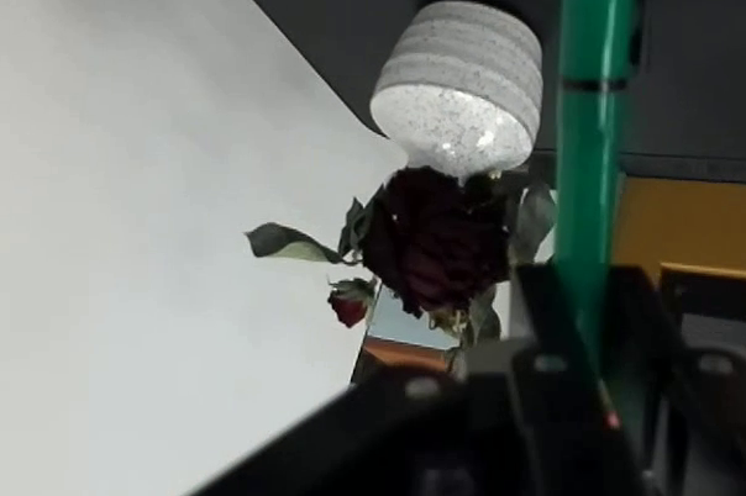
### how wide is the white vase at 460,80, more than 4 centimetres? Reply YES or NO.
YES

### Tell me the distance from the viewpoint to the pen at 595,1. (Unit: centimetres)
14.2 centimetres

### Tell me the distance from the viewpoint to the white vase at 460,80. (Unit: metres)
0.374 metres

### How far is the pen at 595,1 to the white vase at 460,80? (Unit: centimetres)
23.4 centimetres

